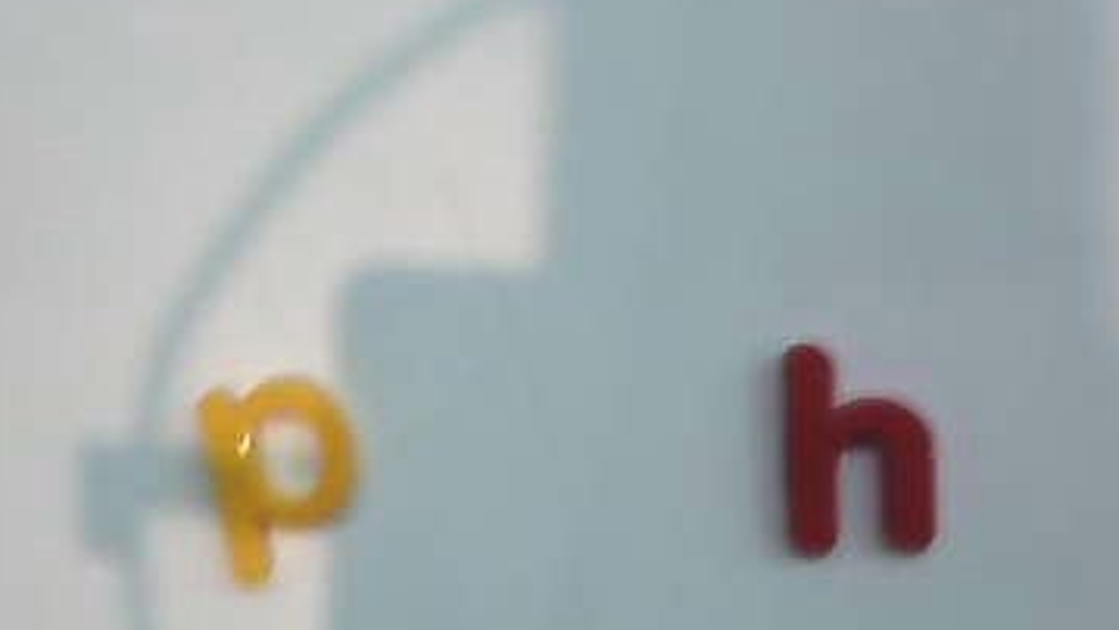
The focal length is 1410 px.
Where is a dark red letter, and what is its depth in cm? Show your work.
Location: (824, 428)
Edge pixels: (785, 449), (932, 445)
Span in pixels = √((932 - 785)² + (449 - 445)²) = 147 px
Actual span ≈ 2.0 cm
Depth = focal length × actual span / span in pixels = 1410 × 2.0 / 147 = 19.2 cm
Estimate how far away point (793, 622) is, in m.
0.22
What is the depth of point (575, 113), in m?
0.21
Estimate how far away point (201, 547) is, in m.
0.23
